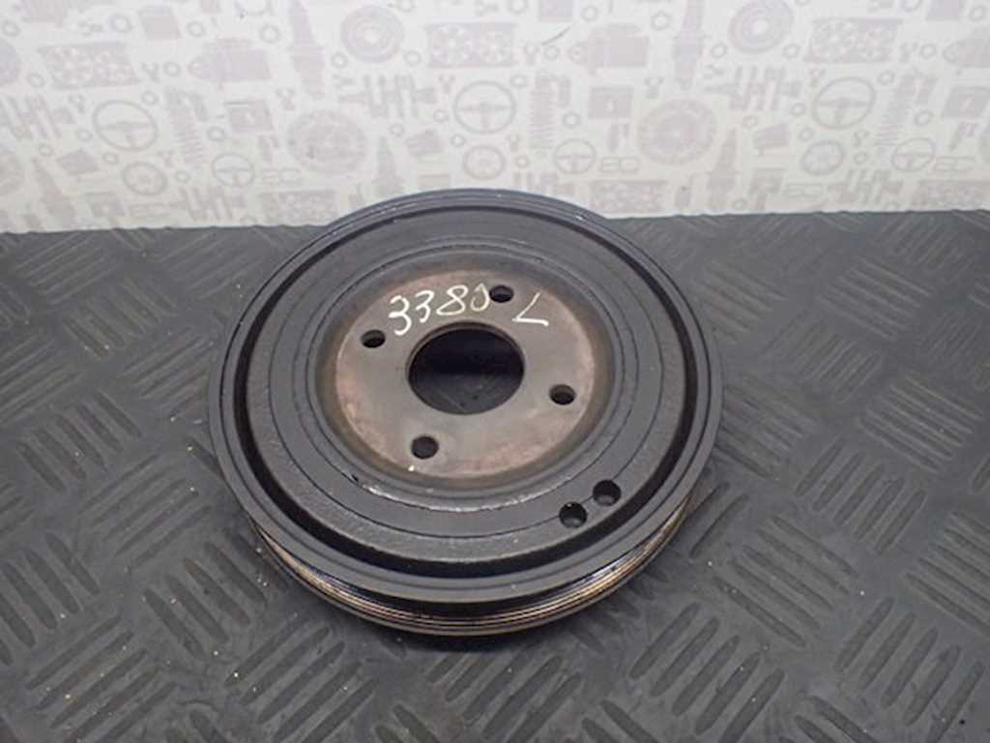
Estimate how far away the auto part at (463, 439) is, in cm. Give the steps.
Endpoints: (210, 410), (720, 410)
Real size ≈ 16.6 cm
Size in pixels = 720 − 210 = 510 px
Focal length ≈ 860 px
Depth = focal length × real size / size in pixels = 860 × 16.6 / 510 = 28.0 cm
